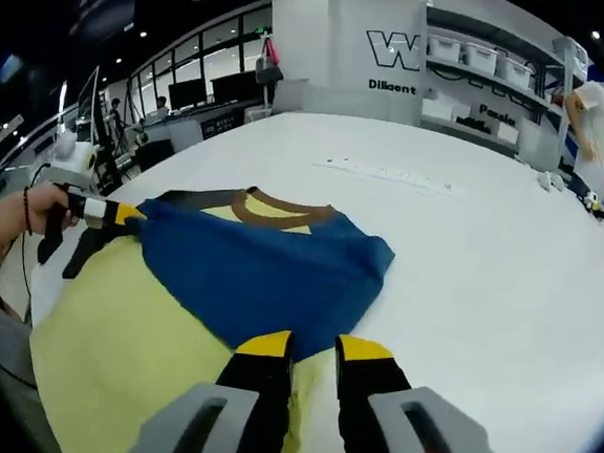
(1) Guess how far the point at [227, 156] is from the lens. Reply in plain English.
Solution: The z-distance from the camera to the point at [227, 156] is 481 millimetres.
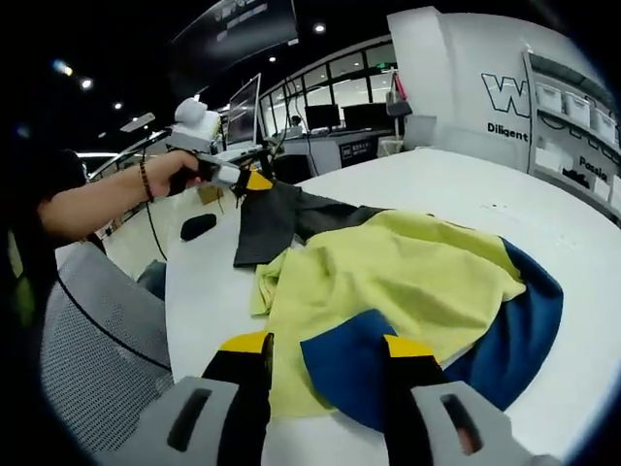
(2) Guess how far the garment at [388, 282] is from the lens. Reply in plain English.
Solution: The z-distance from the camera to the garment at [388, 282] is 186 millimetres.
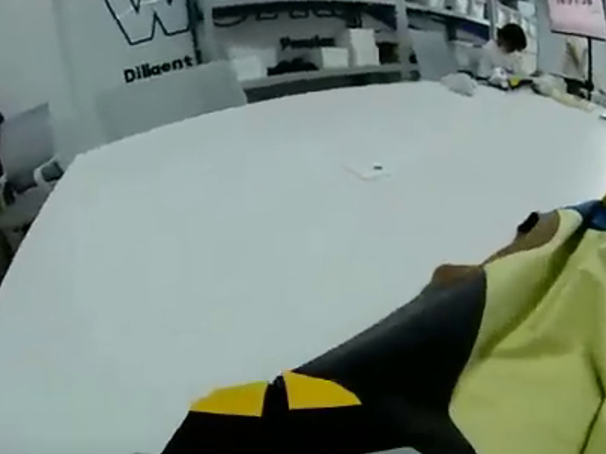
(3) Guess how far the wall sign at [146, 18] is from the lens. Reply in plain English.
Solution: The z-distance from the camera to the wall sign at [146, 18] is 1776 millimetres.
